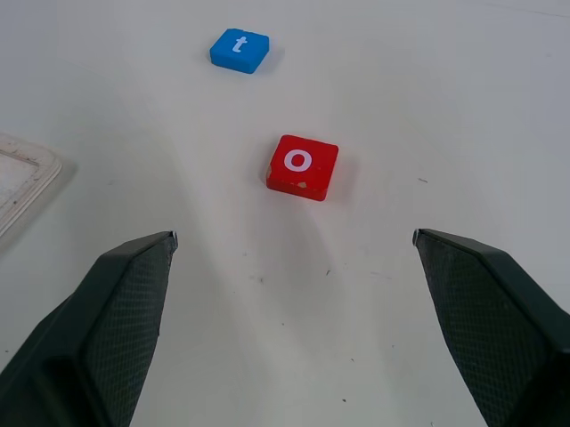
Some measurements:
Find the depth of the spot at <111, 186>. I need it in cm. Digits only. 18.1
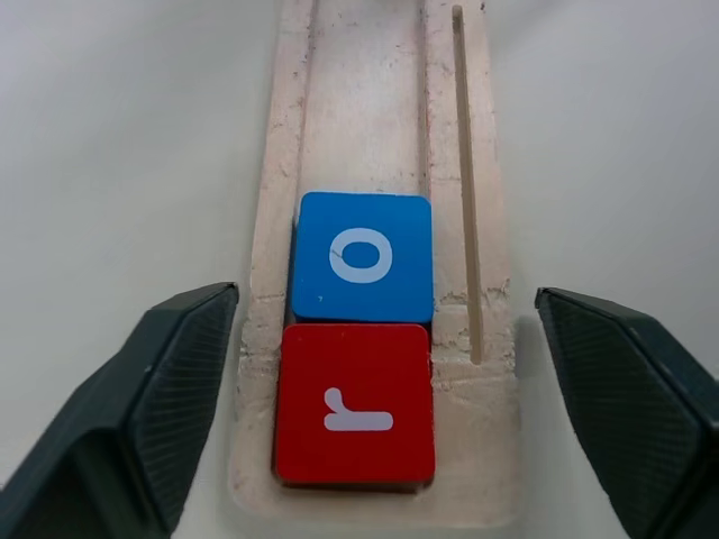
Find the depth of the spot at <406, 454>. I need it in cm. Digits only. 8.5
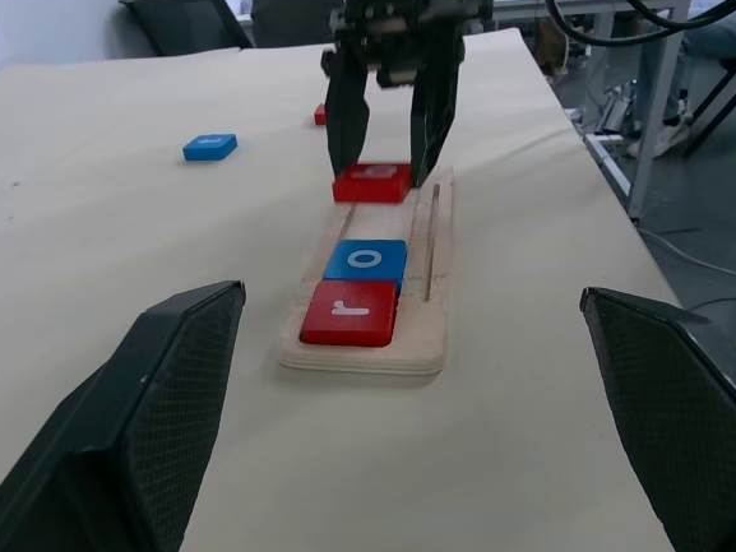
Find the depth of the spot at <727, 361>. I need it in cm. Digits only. 6.4
